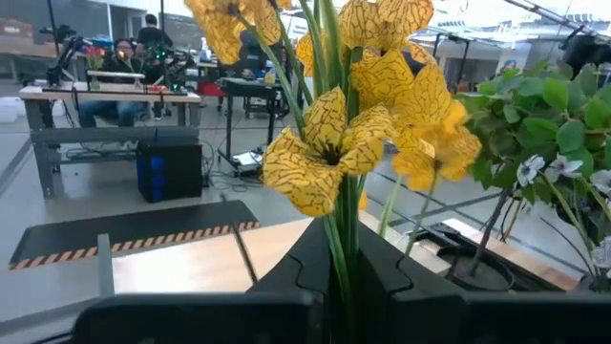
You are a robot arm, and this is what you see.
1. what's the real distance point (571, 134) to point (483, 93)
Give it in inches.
4.3
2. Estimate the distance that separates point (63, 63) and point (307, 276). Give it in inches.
95.4
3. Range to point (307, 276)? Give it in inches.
2.5
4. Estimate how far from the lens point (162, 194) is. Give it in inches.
87.2
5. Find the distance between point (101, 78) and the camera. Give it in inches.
74.9
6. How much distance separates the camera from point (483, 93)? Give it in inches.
15.6
